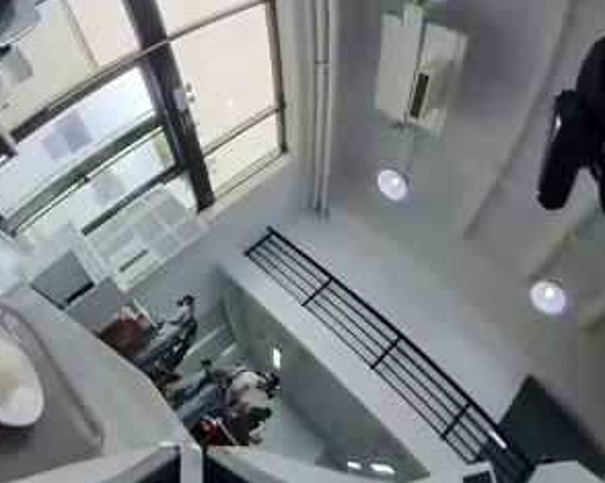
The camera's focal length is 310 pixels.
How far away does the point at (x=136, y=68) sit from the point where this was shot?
2.982 meters
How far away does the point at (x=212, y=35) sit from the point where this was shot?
3.581 meters
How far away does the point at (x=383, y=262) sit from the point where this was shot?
6.090 meters
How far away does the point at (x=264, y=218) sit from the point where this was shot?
6.046 meters
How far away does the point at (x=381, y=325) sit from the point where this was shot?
5.329 meters
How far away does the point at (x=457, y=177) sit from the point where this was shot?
5.409 meters
